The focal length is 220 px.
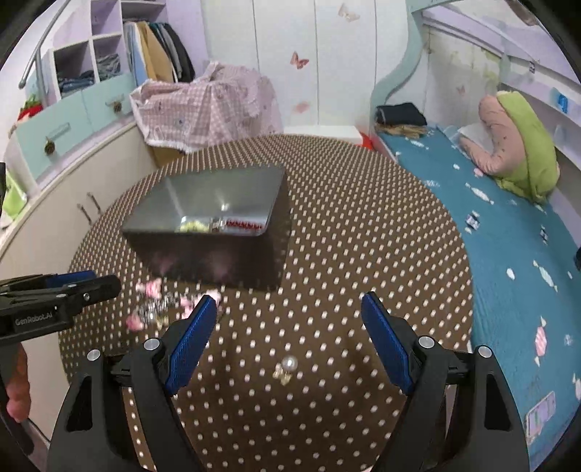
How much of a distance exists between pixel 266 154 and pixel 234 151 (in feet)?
0.257

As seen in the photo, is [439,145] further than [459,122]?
No

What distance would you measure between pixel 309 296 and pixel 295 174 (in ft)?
0.667

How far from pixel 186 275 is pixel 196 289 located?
0.016m

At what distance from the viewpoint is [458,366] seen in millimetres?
54

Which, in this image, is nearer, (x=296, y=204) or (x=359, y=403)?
(x=359, y=403)

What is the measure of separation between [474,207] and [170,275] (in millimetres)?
1013

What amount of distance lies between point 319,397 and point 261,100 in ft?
4.525

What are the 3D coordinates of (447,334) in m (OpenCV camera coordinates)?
(0.130, 0.075, 0.136)

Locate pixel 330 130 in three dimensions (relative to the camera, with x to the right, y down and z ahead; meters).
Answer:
(0.302, -0.760, 1.384)

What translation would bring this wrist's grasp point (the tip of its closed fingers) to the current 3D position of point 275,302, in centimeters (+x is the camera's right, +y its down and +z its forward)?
(-1.0, 1.4, 5.2)

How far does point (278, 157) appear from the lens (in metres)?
0.376

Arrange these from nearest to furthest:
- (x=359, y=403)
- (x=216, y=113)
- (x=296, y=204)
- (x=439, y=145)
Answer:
(x=359, y=403) < (x=296, y=204) < (x=216, y=113) < (x=439, y=145)

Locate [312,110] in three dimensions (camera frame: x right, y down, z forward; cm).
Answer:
(18.9, -93.7, 140.9)

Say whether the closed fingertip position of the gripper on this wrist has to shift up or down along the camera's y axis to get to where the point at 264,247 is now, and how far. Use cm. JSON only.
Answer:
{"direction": "up", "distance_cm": 3.3}

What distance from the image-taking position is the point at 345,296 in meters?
0.178

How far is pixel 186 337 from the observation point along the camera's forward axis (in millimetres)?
78

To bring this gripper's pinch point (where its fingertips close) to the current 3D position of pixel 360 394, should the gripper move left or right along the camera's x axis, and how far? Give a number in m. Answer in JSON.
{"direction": "right", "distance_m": 0.049}

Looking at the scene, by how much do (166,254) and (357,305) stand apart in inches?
6.49

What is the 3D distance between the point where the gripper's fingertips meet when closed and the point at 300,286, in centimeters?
6.2

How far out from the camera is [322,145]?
39.9 centimetres

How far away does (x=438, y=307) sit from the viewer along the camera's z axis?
0.155 meters

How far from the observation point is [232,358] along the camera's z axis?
14.9 centimetres

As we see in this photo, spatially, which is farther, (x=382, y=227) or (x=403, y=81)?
(x=403, y=81)

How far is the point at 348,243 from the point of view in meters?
0.219

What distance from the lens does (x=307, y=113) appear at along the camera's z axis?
1.433m

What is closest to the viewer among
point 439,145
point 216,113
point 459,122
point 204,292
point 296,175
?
point 204,292
